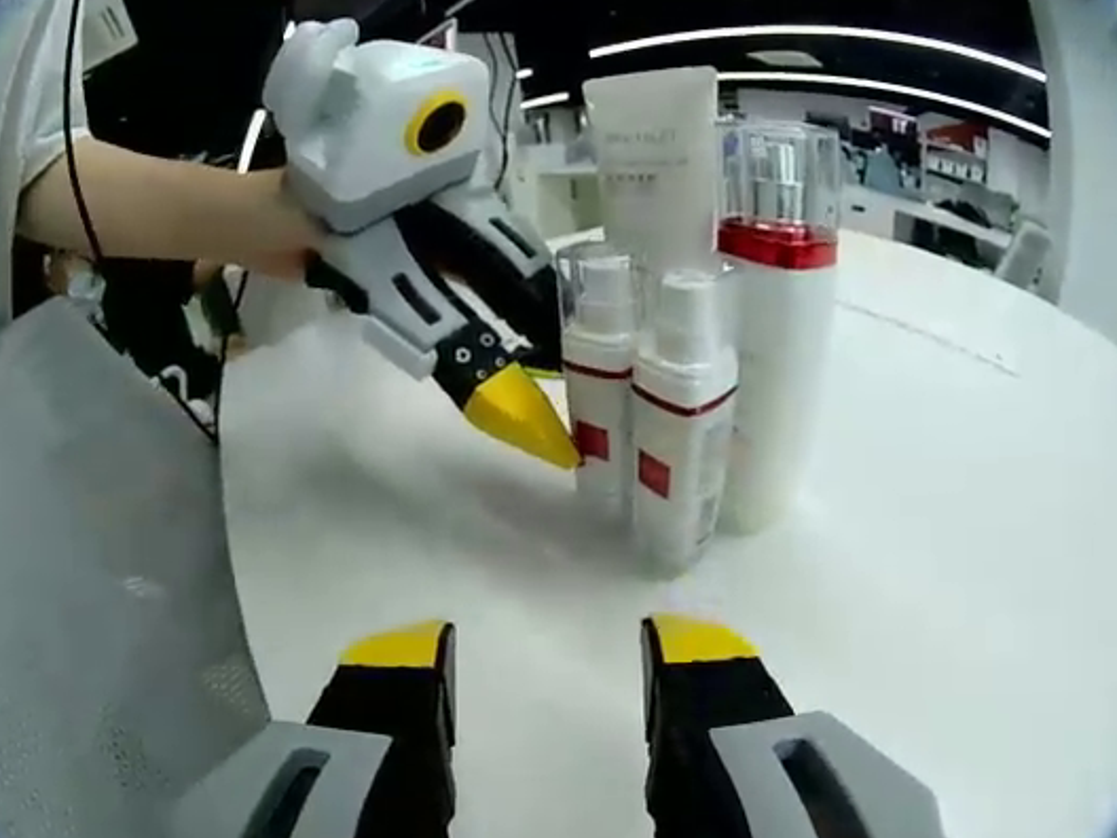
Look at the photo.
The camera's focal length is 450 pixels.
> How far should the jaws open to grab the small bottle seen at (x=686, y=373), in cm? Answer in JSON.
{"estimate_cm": 3.2}
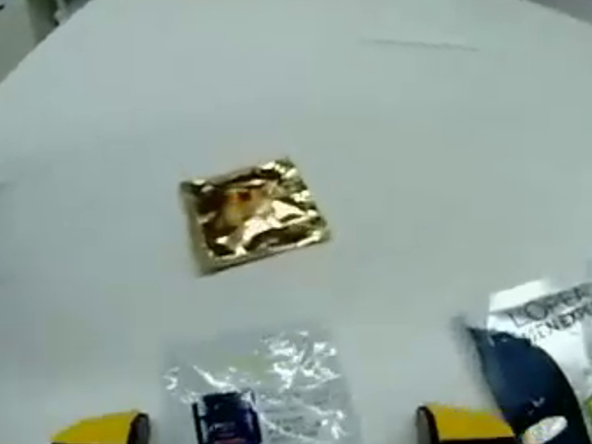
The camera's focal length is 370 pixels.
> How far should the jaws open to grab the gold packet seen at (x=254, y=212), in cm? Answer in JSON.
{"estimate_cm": 6.3}
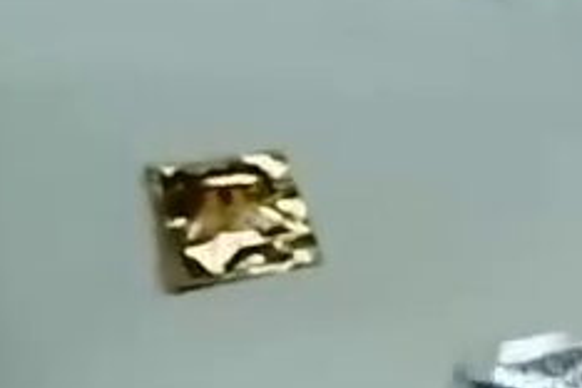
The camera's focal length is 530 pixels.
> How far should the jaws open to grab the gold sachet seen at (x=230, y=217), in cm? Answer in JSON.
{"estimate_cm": 6.2}
